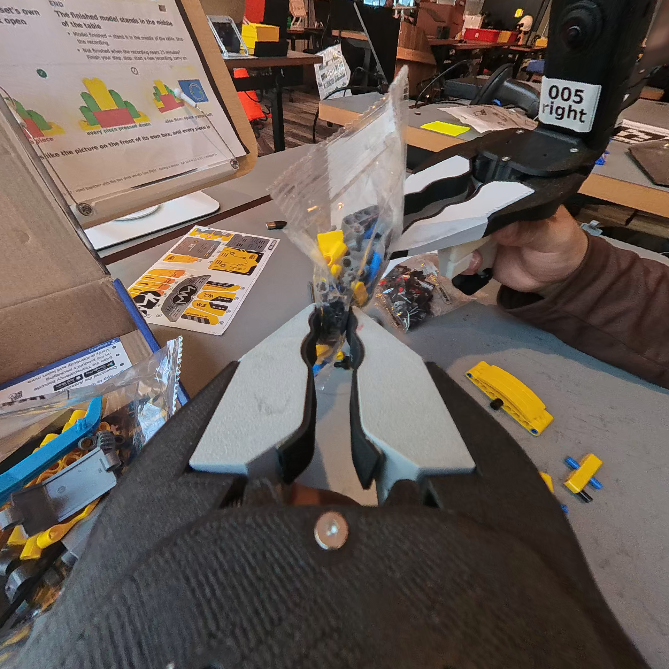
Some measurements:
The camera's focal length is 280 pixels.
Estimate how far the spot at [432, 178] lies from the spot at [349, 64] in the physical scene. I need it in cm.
Looks like 358.8 centimetres.
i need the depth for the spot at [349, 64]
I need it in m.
The camera is 2.749 metres from the spot at [349, 64].
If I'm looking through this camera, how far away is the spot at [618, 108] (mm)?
Around 180 millimetres.
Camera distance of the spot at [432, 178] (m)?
Around 0.202 metres.
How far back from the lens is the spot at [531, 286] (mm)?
It's 263 millimetres away.
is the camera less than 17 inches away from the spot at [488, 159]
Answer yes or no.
Yes.
